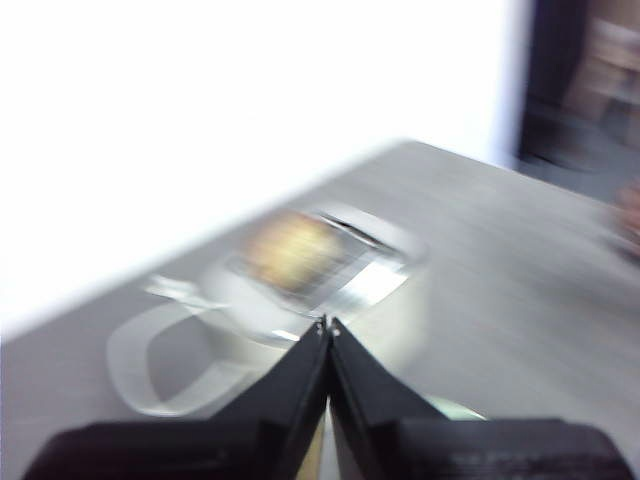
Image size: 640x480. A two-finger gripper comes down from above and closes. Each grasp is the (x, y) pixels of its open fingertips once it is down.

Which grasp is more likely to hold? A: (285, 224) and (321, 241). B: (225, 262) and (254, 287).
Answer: A

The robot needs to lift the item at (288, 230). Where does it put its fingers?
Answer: [[235, 251], [278, 278]]

